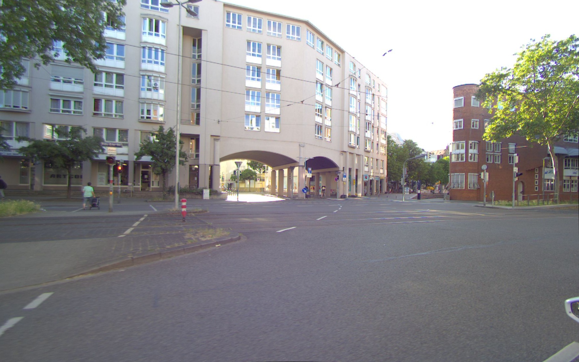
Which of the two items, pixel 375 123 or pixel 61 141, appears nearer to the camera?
pixel 61 141

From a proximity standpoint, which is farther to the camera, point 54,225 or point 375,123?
point 375,123

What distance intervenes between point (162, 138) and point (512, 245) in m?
25.3

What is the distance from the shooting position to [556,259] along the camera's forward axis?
19.9 ft

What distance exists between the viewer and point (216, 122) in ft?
105

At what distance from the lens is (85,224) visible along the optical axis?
9.09m

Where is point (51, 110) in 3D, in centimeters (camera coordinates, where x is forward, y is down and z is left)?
(2719, -639, 2202)

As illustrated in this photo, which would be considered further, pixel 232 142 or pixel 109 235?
pixel 232 142

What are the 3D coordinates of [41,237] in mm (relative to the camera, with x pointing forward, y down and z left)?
(6983, 1220, 5894)

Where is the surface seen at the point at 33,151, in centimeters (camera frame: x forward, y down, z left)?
(2192, -225, 1908)

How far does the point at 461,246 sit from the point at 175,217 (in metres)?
9.46

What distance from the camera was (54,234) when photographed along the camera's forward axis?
7468 millimetres

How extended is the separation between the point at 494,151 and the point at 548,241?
48078 millimetres

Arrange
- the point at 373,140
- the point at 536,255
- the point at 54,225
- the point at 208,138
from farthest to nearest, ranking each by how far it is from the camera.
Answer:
the point at 373,140
the point at 208,138
the point at 54,225
the point at 536,255

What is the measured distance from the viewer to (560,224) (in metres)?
11.8

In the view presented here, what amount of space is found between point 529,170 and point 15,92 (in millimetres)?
69934

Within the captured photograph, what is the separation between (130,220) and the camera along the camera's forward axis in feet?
34.1

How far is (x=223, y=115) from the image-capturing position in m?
32.7

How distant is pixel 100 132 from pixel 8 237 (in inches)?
996

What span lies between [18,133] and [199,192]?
16456 mm

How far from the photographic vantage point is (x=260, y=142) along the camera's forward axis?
34084 mm

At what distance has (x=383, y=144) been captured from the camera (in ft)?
187

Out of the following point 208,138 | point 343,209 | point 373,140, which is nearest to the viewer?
point 343,209
